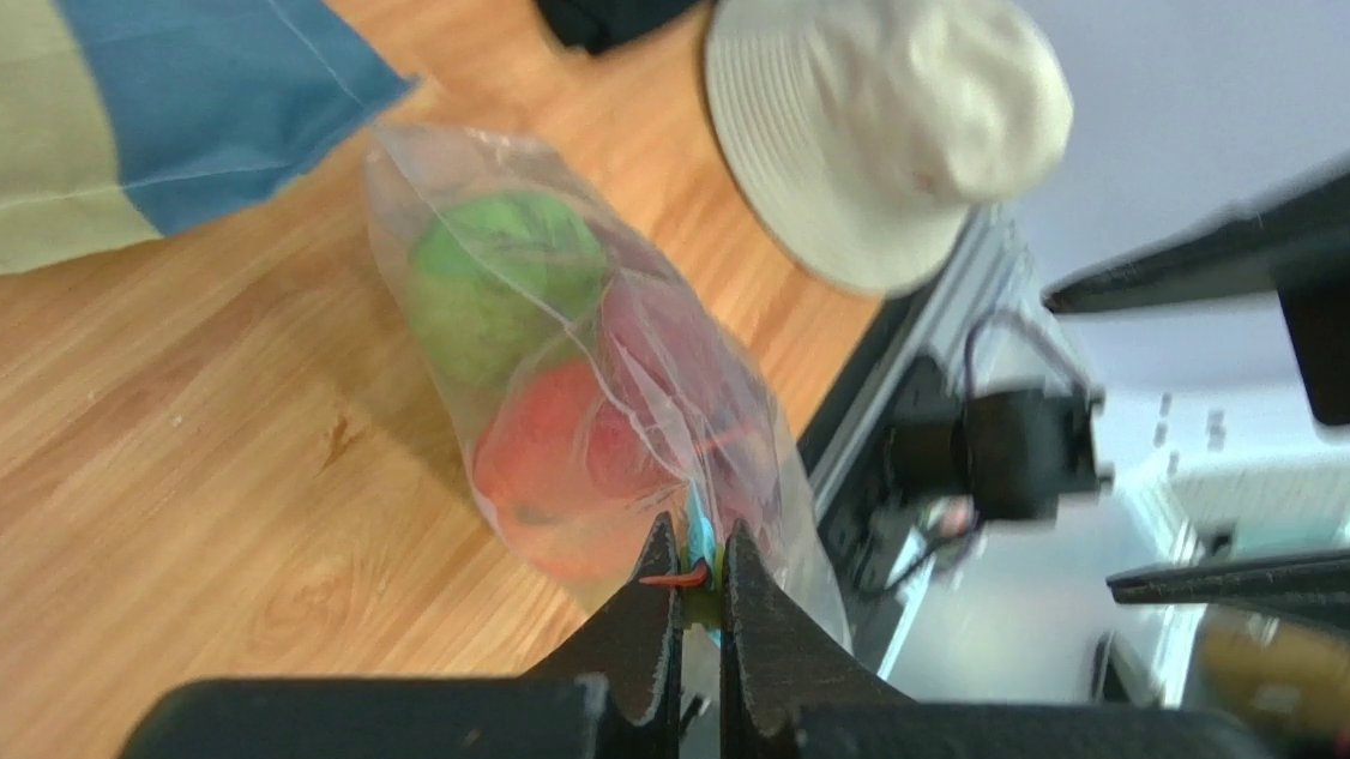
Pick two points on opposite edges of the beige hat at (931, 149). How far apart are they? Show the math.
Physical span ≈ 22.3 cm
Endpoints: (721, 149), (1065, 149)
Span in pixels = 1065 − 721 = 344 px
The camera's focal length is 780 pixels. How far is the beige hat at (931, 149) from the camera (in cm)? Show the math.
Distance from the camera = focal length × physical span / span in pixels = 780 × 22.3 / 344 = 50.6 cm
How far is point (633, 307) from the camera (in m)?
0.168
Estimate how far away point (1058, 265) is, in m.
0.753
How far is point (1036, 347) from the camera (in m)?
0.753
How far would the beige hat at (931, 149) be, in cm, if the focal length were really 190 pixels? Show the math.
Distance from the camera = focal length × physical span / span in pixels = 190 × 22.3 / 344 = 12.3 cm
